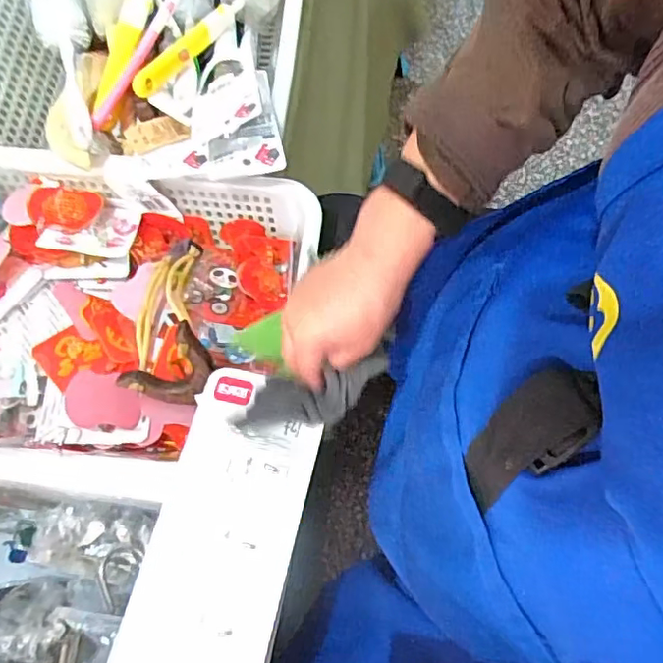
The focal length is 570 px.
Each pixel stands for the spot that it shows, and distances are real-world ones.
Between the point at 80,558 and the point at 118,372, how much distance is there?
162mm

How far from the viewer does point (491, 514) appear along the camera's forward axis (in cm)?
30.2

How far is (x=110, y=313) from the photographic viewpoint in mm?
593

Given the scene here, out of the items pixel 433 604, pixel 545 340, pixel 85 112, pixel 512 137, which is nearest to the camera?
pixel 545 340

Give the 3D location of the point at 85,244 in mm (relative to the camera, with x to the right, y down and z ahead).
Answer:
(-231, -82, 585)

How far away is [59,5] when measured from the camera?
0.66 metres

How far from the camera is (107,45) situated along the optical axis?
684mm

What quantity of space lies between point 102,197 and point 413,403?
1.280ft

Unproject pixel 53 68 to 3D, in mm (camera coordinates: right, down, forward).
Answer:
(-281, -268, 646)

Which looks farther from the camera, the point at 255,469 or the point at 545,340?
the point at 255,469

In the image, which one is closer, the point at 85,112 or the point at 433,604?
the point at 433,604

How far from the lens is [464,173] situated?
14.01 inches

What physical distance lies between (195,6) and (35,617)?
64.2 centimetres

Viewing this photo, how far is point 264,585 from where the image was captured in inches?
16.33

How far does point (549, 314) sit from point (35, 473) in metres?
0.42

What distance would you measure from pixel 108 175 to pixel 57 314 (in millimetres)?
141

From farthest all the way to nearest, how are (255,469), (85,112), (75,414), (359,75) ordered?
(359,75)
(85,112)
(75,414)
(255,469)

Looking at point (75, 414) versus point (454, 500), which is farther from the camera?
point (75, 414)

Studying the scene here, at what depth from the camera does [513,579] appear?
29.8 centimetres

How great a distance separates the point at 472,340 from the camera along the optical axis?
35.0 centimetres

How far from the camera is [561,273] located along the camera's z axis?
0.28 m

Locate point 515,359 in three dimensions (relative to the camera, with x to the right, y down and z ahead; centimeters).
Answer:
(9.6, 1.5, 28.8)

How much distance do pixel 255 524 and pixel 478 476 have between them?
0.20 metres
